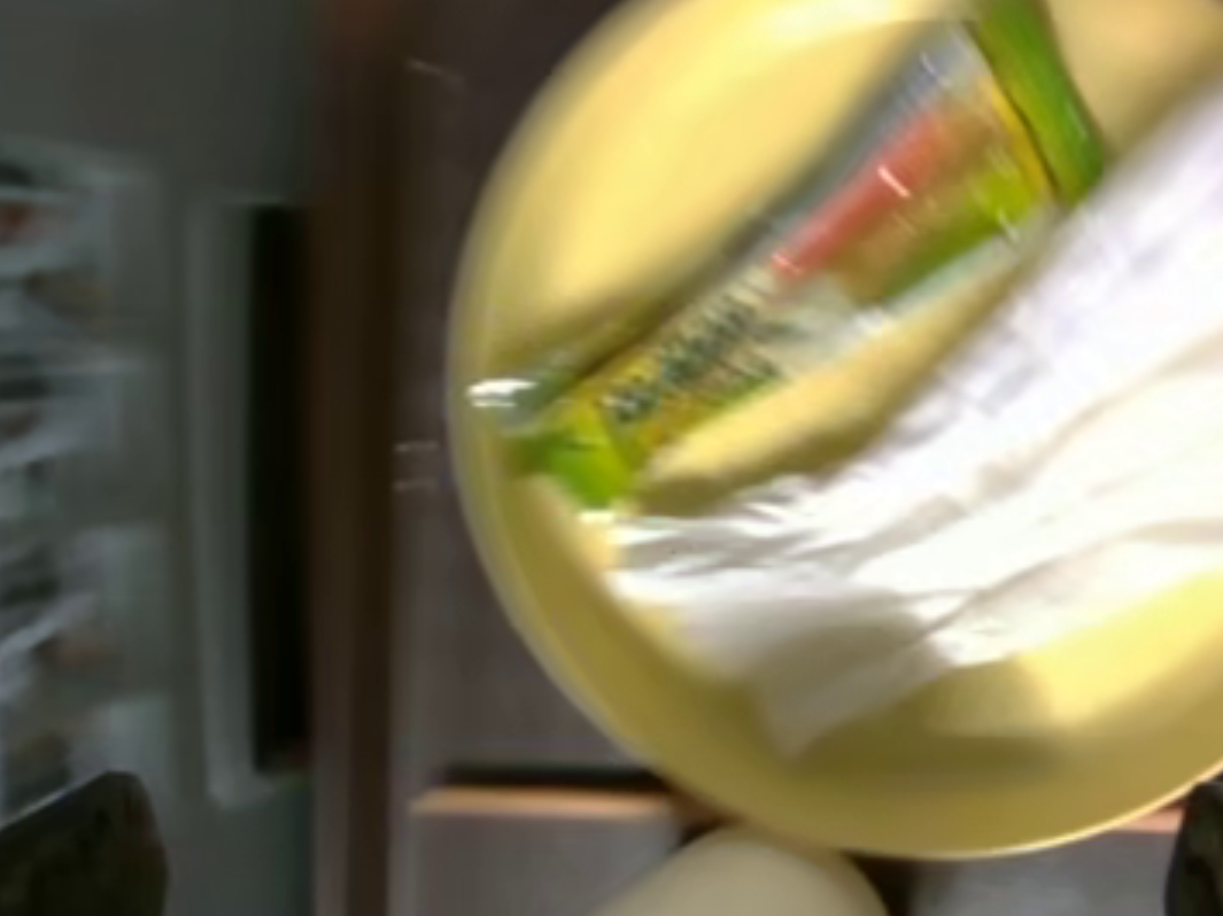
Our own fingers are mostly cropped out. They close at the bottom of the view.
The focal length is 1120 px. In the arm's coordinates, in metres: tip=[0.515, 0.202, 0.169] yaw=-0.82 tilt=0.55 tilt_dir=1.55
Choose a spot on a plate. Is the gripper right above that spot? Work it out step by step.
Plate: at (942, 700)
Where the gripper would land: (952, 596)
Error right in the picture ≈ -0.002 m
Error up in the picture ≈ -0.024 m
Picture right, in the arm's axes = (cos(yaw), sin(yaw)) = (cos(-0.82), sin(-0.82)) = (0.682, -0.731)
Picture up, in the arm's axes = (-sin(yaw), cos(yaw)) = (0.731, 0.682)
Move = error right · picture right + error up · picture up = -0.002 · (0.682, -0.731) + (-0.024) · (0.731, 0.682) = (-0.019, -0.015) m
Goal = tip + move = (0.515, 0.202) + (-0.019, -0.015) = (0.496, 0.187) m
Length of the move = √((-0.019)² + (-0.015)²) = 0.024 m
Lined up (within 0.02 m)? 0.024 ≥ 0.02, so no
